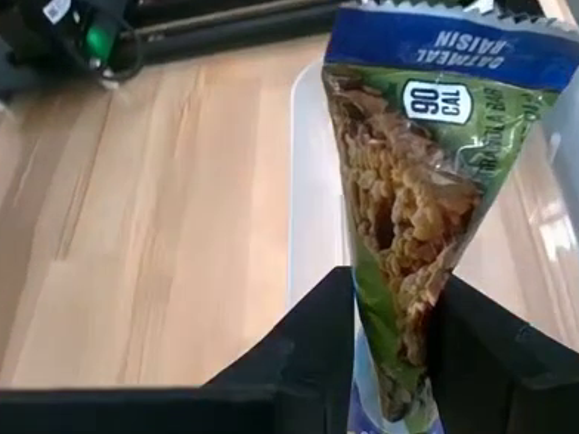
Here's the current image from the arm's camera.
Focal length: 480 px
Query: Pixel (79, 108) is how far from the camera? (in cm) Format: JSON
Result: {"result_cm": 41.2}
Query: Pixel (313, 269) is how far from the camera? (in cm) Format: JSON
Result: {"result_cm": 27.7}
Query: Pixel (372, 422) is how far from the camera? (in cm) Format: JSON
Result: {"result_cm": 9.6}
Query: Pixel (409, 158) is how far from the camera? (in cm) Format: JSON
Result: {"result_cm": 7.5}
